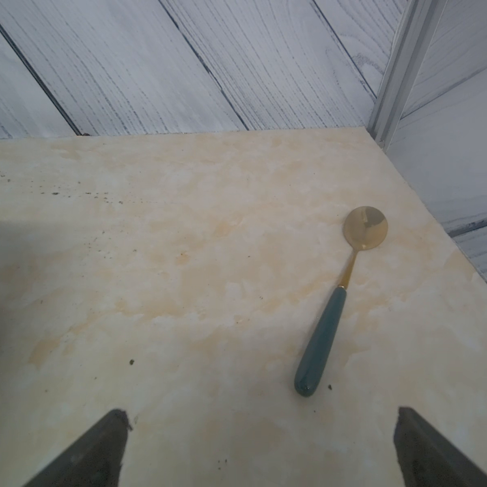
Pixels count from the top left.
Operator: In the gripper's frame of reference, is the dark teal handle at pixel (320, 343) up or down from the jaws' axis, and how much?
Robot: 4.5 cm down
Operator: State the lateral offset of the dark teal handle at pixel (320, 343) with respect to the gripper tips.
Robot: 3.8 cm to the right
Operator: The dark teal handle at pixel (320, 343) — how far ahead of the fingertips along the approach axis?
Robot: 8.1 cm
